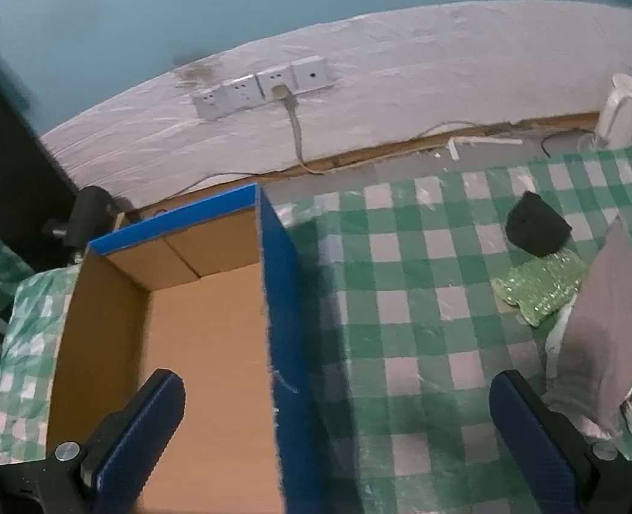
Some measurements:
Find a grey garment. Give the pixel, then the depth in inches. Don't guess: give "can't see it" if it isn't shown. (x=601, y=334), 8.5 in
Locate an empty blue cardboard box and estimate the distance from the camera (inches). Don't guess: give "can't see it" if it isn't shown. (x=210, y=358), 14.7 in
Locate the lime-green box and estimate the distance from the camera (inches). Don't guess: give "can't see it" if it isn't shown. can't see it
